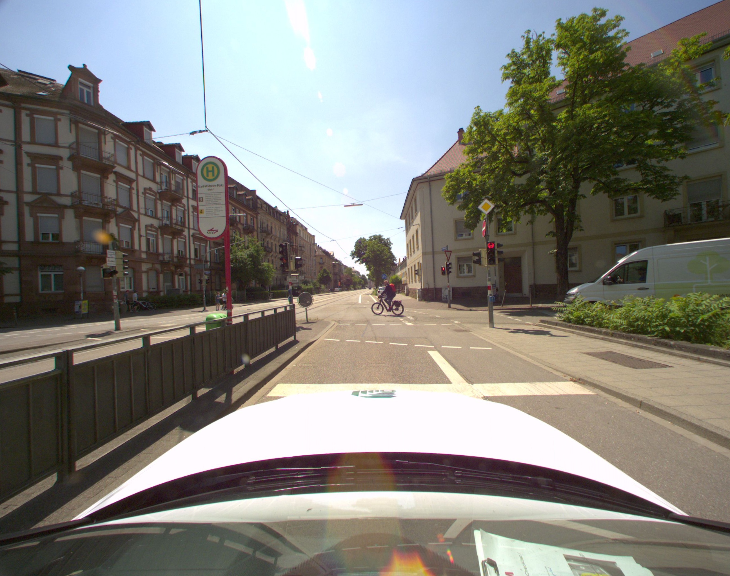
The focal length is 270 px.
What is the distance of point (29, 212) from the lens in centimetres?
1993

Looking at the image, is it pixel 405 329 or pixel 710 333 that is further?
pixel 405 329

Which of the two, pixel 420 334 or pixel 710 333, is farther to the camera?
pixel 420 334

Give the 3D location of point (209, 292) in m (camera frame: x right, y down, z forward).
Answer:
(-17.63, 0.62, 29.90)

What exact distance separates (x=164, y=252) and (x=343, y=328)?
28468 mm

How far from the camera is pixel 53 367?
5850mm

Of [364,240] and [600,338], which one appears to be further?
[364,240]

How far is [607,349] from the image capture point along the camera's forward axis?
19.5ft

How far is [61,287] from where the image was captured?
826 inches

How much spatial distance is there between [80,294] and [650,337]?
1136 inches

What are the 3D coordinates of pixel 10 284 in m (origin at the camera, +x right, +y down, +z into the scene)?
(-25.64, -0.11, 19.50)

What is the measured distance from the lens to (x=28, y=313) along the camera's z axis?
1973cm

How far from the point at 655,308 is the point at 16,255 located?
34452 mm

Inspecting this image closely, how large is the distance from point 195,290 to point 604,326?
1474 inches

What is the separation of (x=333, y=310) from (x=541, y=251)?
15248mm

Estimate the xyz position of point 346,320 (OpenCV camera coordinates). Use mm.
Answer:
(-1050, 1533, 12297)

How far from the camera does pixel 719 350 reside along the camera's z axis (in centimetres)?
460

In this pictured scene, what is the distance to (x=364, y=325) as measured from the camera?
10.9 metres

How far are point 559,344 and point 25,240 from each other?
3271 cm

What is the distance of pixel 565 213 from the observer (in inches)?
622

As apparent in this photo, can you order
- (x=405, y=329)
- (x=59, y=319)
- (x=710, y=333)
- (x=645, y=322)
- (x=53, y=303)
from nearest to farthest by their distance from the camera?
1. (x=710, y=333)
2. (x=645, y=322)
3. (x=405, y=329)
4. (x=59, y=319)
5. (x=53, y=303)

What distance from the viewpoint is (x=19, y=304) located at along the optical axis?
64.6 ft

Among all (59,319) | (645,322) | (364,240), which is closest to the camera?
(645,322)
